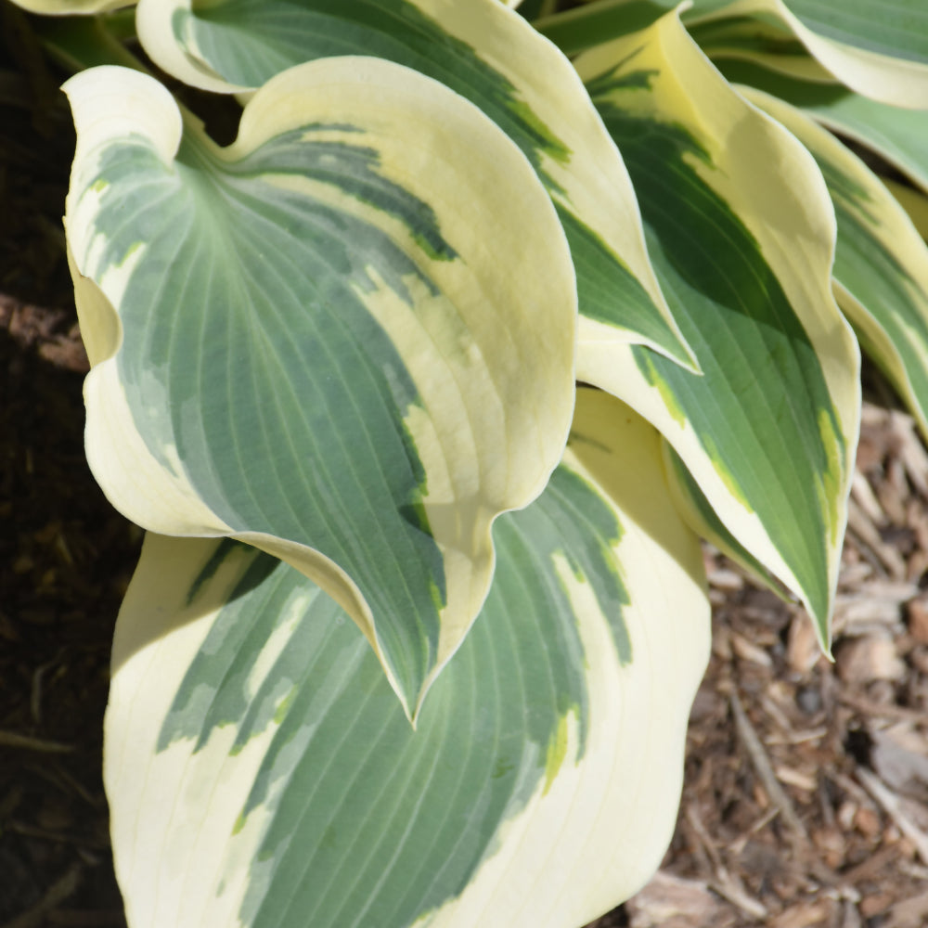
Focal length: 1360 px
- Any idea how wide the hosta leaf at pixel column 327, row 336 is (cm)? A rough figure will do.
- 12 cm
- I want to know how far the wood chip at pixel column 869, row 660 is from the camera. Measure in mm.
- 475 mm
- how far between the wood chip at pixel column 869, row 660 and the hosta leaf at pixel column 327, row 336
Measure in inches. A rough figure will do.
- 10 in
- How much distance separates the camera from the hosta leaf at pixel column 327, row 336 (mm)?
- 322 mm
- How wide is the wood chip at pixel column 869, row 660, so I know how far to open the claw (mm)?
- 17 mm
